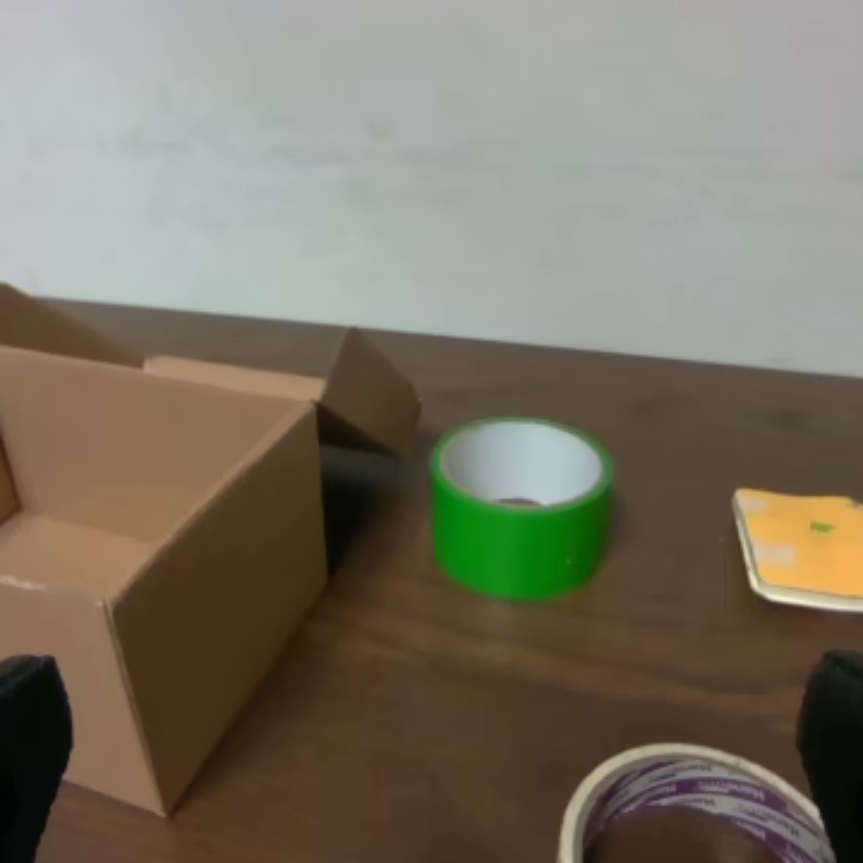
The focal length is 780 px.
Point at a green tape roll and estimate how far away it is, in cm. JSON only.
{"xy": [521, 471], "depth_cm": 42.1}
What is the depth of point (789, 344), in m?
0.57
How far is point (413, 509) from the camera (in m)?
0.43
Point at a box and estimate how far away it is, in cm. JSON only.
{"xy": [53, 499], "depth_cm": 40.9}
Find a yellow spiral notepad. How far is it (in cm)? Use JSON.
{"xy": [835, 559], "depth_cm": 36.1}
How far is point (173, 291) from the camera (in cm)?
69.1
